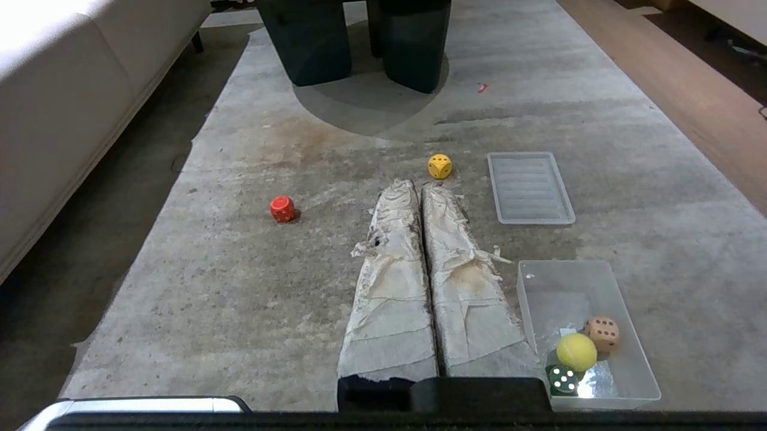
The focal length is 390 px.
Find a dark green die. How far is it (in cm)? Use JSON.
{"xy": [562, 379], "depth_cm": 65.5}
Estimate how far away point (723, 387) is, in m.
0.684
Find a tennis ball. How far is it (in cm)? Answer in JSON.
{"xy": [576, 352], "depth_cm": 68.2}
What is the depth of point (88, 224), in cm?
107.9
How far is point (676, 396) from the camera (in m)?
0.679
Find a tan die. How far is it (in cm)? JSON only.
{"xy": [601, 333], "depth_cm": 70.3}
